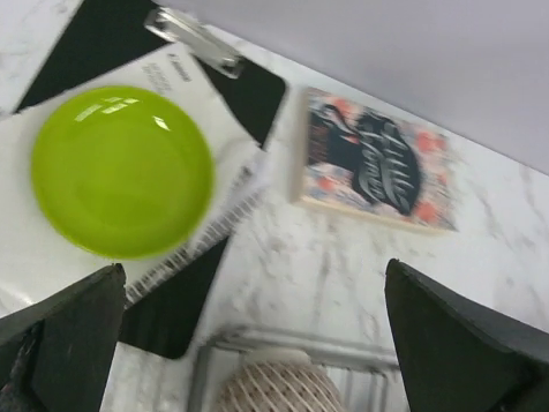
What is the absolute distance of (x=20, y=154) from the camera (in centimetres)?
36.1

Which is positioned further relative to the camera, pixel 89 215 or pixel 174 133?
pixel 174 133

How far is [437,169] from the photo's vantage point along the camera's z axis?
0.546 m

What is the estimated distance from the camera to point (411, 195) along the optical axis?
514 mm

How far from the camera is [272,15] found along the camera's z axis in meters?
0.452

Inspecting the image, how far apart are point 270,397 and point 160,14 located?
1.194ft

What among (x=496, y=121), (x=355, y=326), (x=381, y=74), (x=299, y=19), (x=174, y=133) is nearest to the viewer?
(x=174, y=133)

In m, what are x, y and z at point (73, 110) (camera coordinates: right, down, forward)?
(-0.168, -0.080, 0.372)

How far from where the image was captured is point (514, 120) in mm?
562

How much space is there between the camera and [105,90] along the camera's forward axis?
38.5 cm

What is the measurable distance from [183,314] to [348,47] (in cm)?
31.7

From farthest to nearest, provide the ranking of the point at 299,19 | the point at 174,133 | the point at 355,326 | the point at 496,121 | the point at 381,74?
the point at 496,121
the point at 381,74
the point at 355,326
the point at 299,19
the point at 174,133

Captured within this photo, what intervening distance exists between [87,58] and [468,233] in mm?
488

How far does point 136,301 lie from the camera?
1.264 ft

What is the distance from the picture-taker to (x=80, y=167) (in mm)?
373

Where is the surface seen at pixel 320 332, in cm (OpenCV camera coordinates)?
(4.7, 13.1, 46.4)

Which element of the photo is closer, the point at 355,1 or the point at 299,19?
the point at 355,1

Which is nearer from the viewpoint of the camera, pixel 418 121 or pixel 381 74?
pixel 381 74

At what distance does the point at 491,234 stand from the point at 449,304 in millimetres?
561

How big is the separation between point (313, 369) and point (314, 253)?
0.156 metres

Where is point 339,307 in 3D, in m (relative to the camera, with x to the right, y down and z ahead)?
(0.069, 0.108, 0.480)

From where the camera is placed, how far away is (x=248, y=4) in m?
0.441

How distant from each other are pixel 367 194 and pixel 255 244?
132 mm
